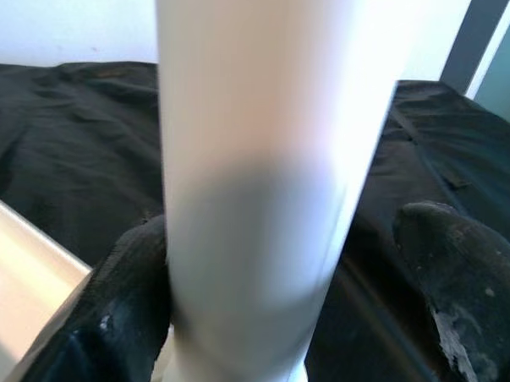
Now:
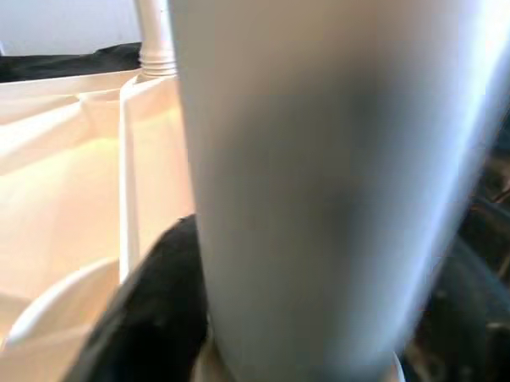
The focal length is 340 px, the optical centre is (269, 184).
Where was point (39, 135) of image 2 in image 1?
out of view
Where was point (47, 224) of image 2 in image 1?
out of view
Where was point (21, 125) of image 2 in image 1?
out of view
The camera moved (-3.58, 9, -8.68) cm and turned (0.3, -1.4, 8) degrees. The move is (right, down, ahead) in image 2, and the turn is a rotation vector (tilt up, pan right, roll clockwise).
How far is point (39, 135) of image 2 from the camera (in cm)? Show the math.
Match in image 1: out of view, so can't triangulate
Depth by eye ≈ 25.2 cm
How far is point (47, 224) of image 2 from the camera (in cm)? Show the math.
Match in image 1: out of view, so can't triangulate
Depth by eye ≈ 17.9 cm
